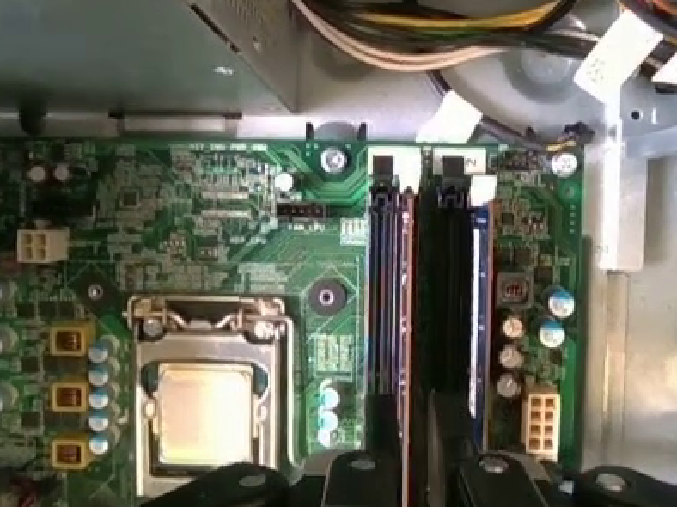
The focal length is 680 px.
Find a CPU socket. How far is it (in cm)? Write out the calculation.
Position in the image: (213, 354)
Opposite edges: (137, 396), (288, 389)
Apparent size = sqrt((288 - 137)**2 + (396 - 389)**2) = 151 px
True size ~ 4.8 cm
Depth = focal length * true size / apparent size = 680 * 4.8 / 151 = 21.6 cm
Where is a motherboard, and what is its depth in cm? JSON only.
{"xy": [64, 329], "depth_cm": 21.3}
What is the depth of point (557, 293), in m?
0.208
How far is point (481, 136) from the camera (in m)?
0.218
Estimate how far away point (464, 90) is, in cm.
22.2
